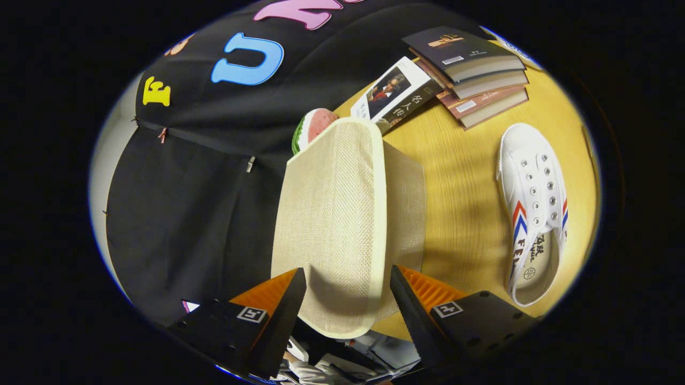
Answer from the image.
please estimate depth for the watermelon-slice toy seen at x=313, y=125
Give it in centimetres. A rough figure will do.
I'd estimate 51 centimetres.
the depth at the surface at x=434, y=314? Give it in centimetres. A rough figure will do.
About 6 centimetres.
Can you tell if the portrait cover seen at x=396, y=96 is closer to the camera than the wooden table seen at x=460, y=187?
No
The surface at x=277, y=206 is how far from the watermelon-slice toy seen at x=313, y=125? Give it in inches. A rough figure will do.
It comes to 29 inches.
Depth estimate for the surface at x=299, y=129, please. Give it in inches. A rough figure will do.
Maybe 21 inches.
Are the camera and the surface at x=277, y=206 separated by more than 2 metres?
No
